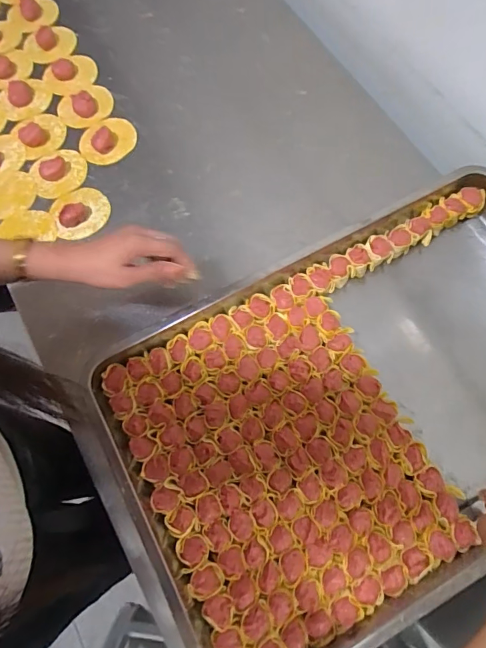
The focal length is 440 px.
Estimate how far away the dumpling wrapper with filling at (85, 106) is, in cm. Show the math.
Endpoints: (59, 118), (113, 97)
True size ≈ 8.9 cm
Apparent size = √((113 - 59)² + (118 - 97)²) = 58 px
Depth = focal length · true size / apparent size = 440 · 8.9 / 58 = 67.5 cm
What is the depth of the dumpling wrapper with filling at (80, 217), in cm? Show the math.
Endpoints: (49, 211), (111, 211)
True size ≈ 8.7 cm
Apparent size = 111 - 49 = 62 px
Depth = focal length · true size / apparent size = 440 · 8.7 / 62 = 61.7 cm
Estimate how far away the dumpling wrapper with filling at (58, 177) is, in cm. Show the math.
Endpoints: (35, 186), (86, 160)
True size ≈ 8.3 cm
Apparent size = √((86 - 35)² + (186 - 160)²) = 57 px
Depth = focal length · true size / apparent size = 440 · 8.3 / 57 = 64.1 cm
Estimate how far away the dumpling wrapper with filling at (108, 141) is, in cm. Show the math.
Endpoints: (79, 141), (137, 141)
True size ≈ 8.8 cm
Apparent size = 137 - 79 = 58 px
Depth = focal length · true size / apparent size = 440 · 8.8 / 58 = 66.8 cm
